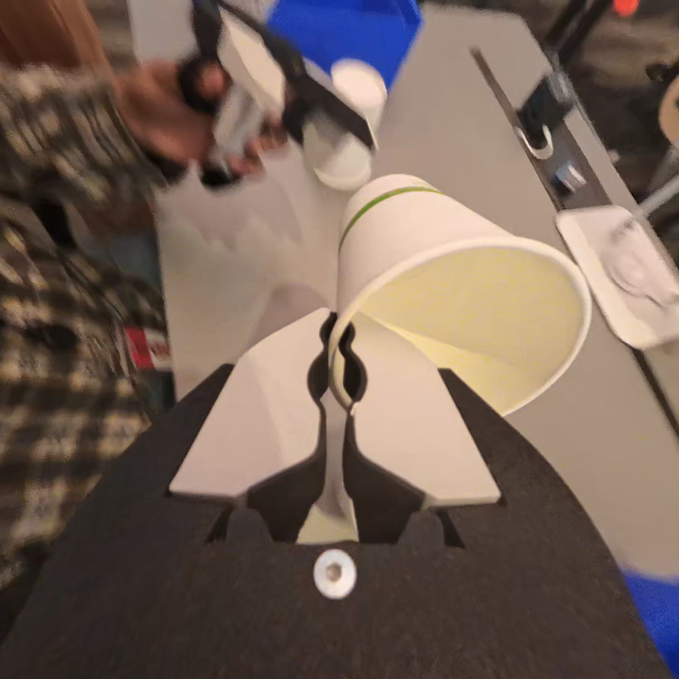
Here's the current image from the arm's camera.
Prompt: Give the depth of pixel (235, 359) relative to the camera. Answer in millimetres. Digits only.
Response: 358

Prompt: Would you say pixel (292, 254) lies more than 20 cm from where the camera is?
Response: yes

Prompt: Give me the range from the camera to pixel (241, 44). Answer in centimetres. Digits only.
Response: 18.2

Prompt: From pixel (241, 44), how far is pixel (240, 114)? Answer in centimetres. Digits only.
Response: 6.4

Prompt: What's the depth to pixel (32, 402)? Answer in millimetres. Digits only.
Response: 303

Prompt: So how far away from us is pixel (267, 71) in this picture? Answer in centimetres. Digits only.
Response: 18.0

